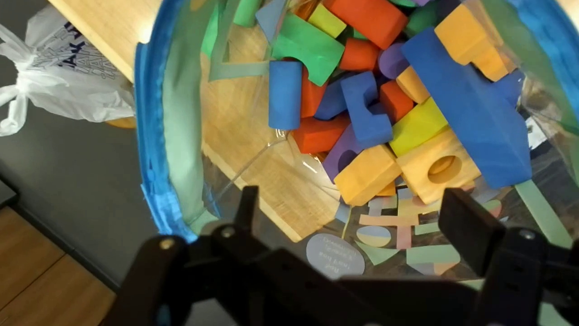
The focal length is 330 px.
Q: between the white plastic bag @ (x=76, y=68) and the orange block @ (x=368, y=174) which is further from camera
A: the white plastic bag
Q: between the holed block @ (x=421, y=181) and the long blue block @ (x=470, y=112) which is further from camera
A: the holed block
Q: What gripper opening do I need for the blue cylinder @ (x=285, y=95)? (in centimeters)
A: I'd estimate 3.7 cm.
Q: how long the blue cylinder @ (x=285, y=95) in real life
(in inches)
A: It comes to about 3.0 in.
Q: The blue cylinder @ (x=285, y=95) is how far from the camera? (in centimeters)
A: 38.0 cm from the camera.
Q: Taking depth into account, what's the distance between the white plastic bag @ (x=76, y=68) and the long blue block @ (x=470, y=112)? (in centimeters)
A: About 76.3 cm apart.
